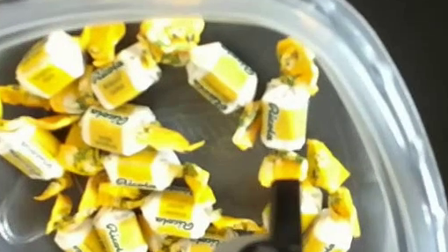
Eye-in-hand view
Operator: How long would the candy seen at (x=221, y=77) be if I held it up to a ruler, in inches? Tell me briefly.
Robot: Measured end to end, the candy seen at (x=221, y=77) is approximately 1.0 in.
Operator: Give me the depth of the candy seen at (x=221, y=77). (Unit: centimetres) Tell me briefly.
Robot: Seen from the camera, the candy seen at (x=221, y=77) lies at a depth of 20.8 cm.
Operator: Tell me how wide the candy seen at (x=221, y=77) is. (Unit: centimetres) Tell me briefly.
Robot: The real-world width of the candy seen at (x=221, y=77) is close to 1.6 cm.
